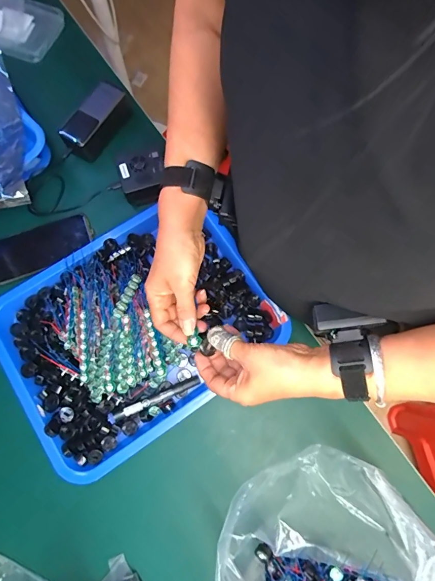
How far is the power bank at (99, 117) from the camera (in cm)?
60.6
